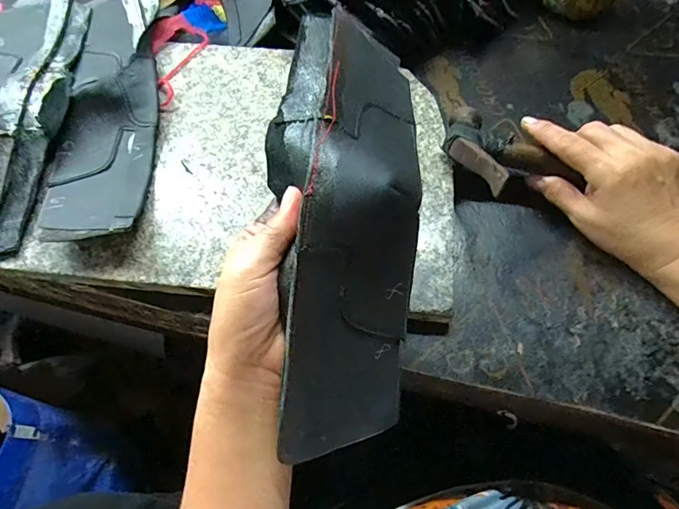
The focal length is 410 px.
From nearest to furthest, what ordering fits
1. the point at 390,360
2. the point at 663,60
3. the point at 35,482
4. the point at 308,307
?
the point at 308,307, the point at 390,360, the point at 35,482, the point at 663,60

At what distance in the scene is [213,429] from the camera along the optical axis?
23.1cm

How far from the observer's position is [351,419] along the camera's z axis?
24.5cm

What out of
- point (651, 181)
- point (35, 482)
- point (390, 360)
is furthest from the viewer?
point (35, 482)

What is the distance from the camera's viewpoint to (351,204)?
226 mm

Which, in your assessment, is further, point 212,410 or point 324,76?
point 324,76

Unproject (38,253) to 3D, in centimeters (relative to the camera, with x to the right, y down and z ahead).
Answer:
(-24.1, -0.1, 32.7)

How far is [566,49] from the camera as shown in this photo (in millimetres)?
450

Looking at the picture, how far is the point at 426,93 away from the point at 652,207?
0.213 metres

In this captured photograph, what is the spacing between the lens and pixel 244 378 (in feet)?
0.754

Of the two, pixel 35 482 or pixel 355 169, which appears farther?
pixel 35 482

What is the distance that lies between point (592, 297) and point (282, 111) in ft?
0.891

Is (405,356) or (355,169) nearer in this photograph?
(355,169)

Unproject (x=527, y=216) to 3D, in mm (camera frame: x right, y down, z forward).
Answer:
(164, -33, 360)

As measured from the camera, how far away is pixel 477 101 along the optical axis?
1.392ft

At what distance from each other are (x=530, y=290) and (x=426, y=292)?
0.291 ft

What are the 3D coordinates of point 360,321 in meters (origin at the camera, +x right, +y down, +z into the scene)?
(0.012, 0.041, 0.248)

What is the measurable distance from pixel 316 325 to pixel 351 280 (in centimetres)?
3.3

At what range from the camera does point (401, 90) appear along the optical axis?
1.055ft

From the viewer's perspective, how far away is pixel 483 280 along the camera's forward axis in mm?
331

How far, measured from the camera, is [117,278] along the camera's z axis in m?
0.317

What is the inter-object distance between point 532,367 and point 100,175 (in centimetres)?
38.0
